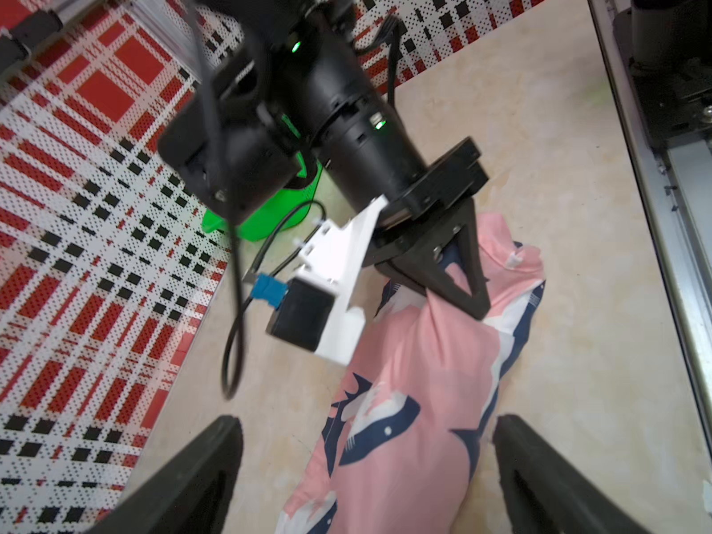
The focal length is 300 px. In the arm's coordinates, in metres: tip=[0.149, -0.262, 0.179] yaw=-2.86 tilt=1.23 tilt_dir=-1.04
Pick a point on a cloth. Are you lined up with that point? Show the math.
Cloth: at (390, 470)
Where the gripper would land if lowered vertically: (510, 479)
Offset right in the picture ≈ -0.041 m
Offset up in the picture ≈ 0.001 m
Picture right, in the arm's axes = (cos(yaw), sin(yaw)) = (cos(-2.86), sin(-2.86)) = (-0.961, -0.278)
Picture up, in the arm's axes = (-sin(yaw), cos(yaw)) = (0.278, -0.961)
Move = offset right × picture right + offset up × picture up = -0.041 × (-0.961, -0.278) + 0.001 × (0.278, -0.961) = (0.040, 0.010) m
Goal = tip + move = (0.149, -0.262) + (0.040, 0.010) = (0.189, -0.252) m
Distance to move = √(0.040² + 0.010²) = 0.041 m
Lined up (within 0.02 m)? 0.041 ≥ 0.02, so no
